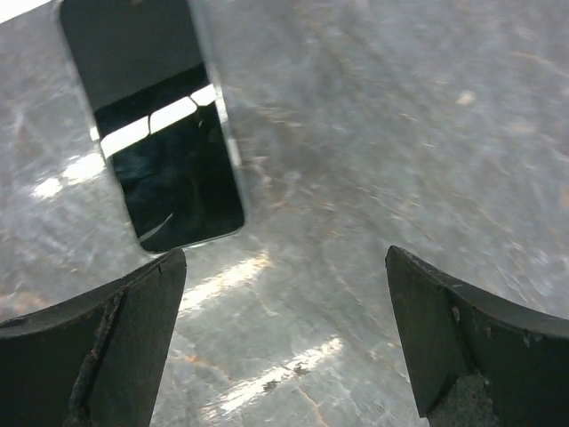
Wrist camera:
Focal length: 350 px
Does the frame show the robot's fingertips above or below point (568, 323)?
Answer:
In the frame, the robot's fingertips are above point (568, 323).
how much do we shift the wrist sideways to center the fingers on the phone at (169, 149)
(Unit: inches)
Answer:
It comes to 2.8 inches left.
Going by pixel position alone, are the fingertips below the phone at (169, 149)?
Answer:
Yes.
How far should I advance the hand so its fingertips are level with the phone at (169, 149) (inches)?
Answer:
3.3 inches along the approach axis.
